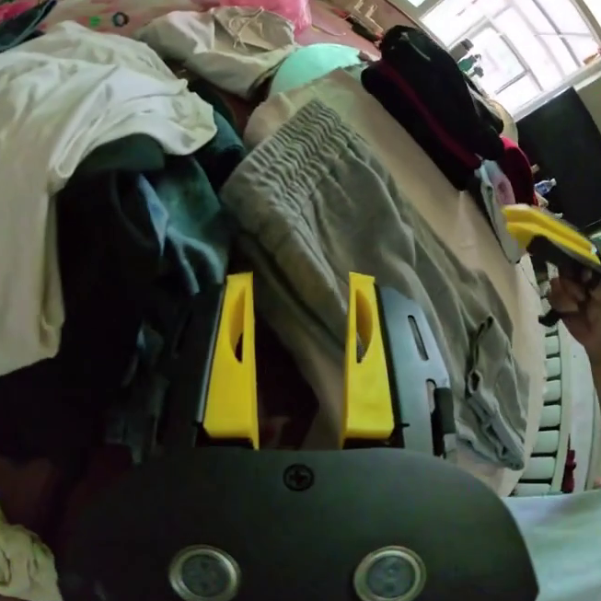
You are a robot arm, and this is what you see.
The estimated depth of pixel (190,163) from the camera is 10 in.
Going straight from pixel (443,219) to pixel (283,271) covers 20 in.
Of pixel (328,282) and pixel (387,69), the lower depth value goes to pixel (328,282).
